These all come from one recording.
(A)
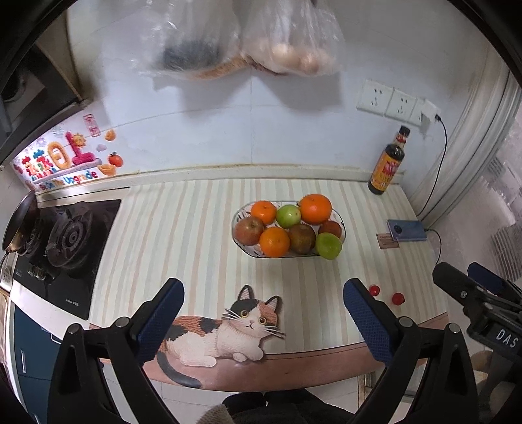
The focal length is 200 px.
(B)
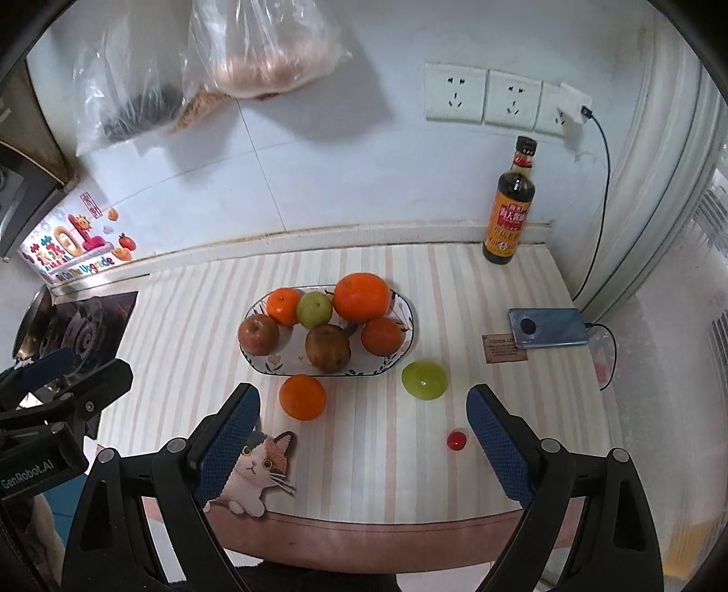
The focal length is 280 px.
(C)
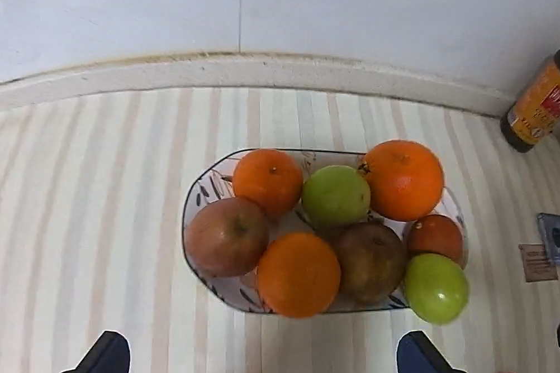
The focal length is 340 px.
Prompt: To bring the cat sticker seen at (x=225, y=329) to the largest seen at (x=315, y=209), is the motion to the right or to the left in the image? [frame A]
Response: Right

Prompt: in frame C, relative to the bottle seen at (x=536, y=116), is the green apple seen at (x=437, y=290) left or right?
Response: Left

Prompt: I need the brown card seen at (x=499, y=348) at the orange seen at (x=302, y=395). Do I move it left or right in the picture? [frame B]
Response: Left

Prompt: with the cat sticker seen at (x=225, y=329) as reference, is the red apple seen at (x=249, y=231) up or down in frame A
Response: Up

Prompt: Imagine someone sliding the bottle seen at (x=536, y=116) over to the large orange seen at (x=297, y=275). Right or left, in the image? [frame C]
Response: Left

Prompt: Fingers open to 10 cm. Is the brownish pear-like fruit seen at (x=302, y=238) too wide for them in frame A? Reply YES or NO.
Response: NO

